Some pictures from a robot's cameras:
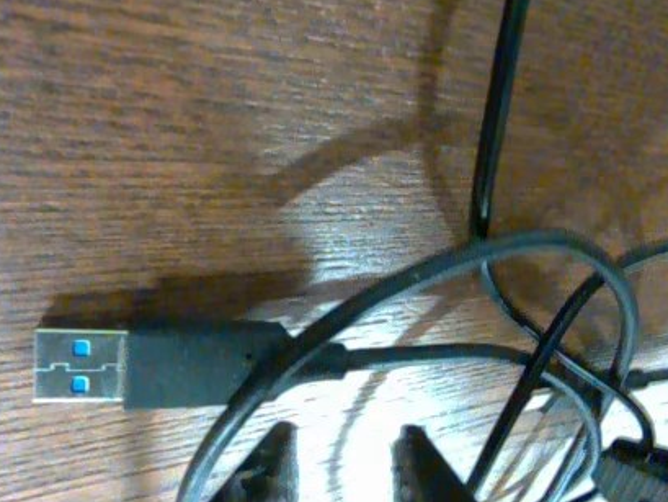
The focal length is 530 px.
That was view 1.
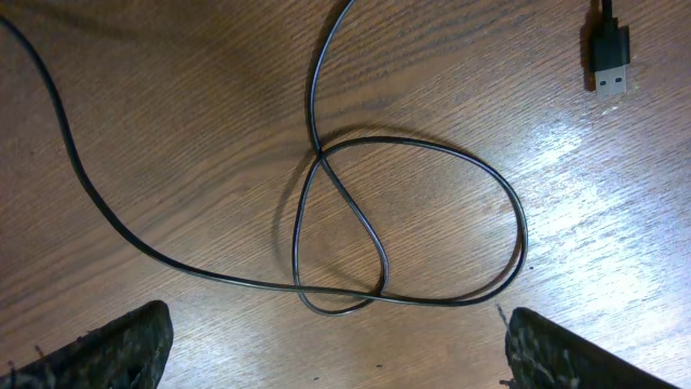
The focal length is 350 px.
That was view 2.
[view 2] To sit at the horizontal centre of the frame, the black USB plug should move left.
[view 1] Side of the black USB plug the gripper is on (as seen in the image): right
